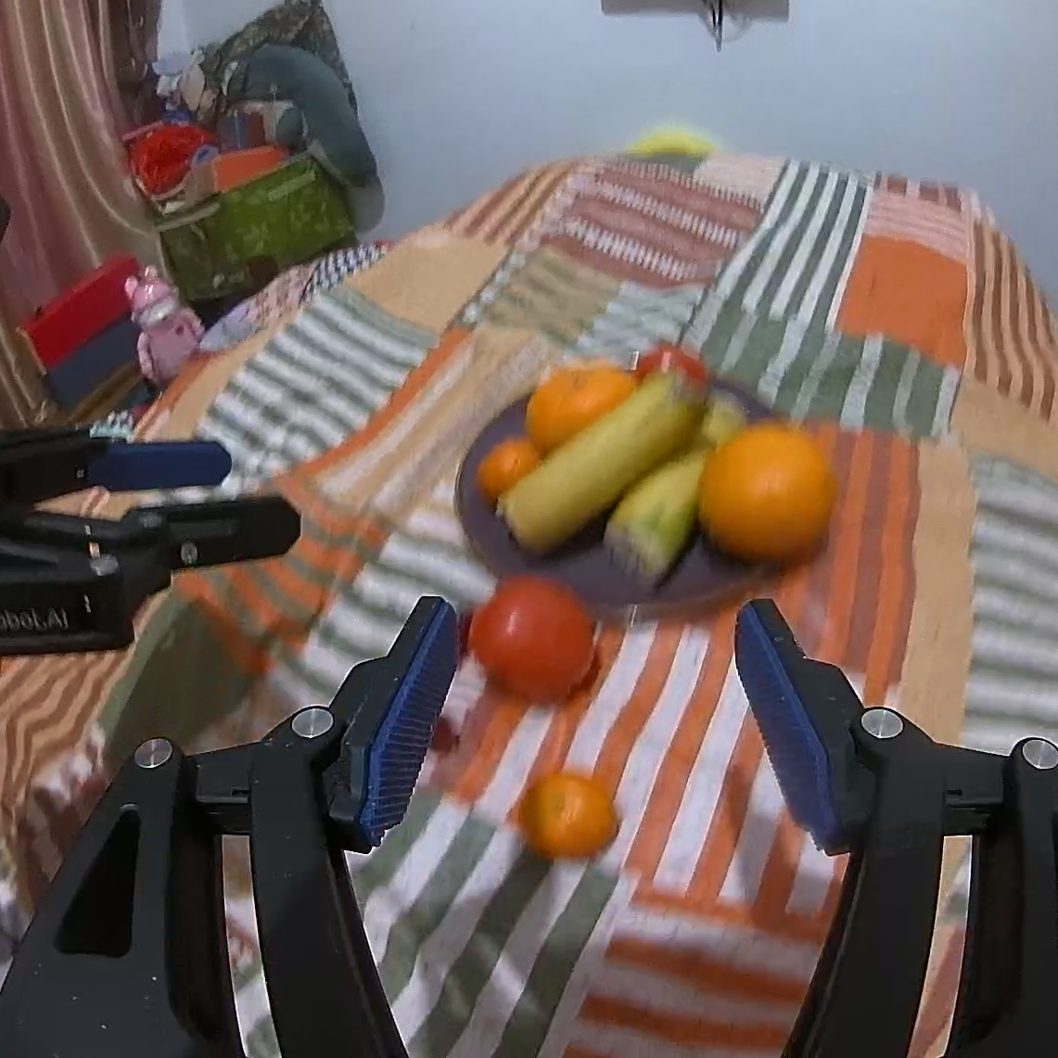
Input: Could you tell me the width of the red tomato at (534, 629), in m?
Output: 0.048 m
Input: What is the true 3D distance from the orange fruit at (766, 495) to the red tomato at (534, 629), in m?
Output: 0.109 m
